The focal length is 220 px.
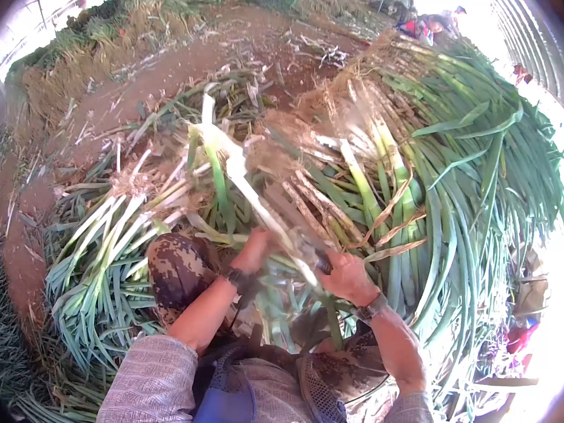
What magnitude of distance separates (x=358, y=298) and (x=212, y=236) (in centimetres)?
63.8

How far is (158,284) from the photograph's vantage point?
1.199 feet

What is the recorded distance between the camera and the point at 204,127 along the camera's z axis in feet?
1.31

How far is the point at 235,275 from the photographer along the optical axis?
17.03 inches

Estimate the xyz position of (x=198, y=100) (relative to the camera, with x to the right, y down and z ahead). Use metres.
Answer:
(-0.491, -0.666, 1.099)

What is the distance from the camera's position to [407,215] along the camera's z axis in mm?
460

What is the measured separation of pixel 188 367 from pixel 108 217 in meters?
0.67

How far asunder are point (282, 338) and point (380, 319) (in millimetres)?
546

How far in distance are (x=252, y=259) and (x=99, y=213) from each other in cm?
69.1

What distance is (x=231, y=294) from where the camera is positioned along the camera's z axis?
413mm

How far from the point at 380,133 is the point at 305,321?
2.402 feet

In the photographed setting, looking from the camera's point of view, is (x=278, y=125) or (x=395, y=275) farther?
(x=278, y=125)

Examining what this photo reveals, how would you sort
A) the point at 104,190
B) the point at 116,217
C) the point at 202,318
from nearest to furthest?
the point at 202,318
the point at 116,217
the point at 104,190

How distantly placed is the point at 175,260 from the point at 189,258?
0.03 metres

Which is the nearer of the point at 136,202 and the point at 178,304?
the point at 178,304

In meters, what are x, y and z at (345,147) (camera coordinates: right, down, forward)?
(0.166, -0.166, 0.530)

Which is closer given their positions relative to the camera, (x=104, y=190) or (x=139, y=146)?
(x=104, y=190)

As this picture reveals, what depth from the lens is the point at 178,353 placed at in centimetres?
24.5

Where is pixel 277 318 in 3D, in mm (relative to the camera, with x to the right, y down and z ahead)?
(-14, 424, 790)

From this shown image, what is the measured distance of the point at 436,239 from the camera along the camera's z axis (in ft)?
1.31

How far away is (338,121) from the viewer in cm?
54.3

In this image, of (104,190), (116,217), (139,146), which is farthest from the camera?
(139,146)

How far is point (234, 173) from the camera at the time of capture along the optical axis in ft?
1.50
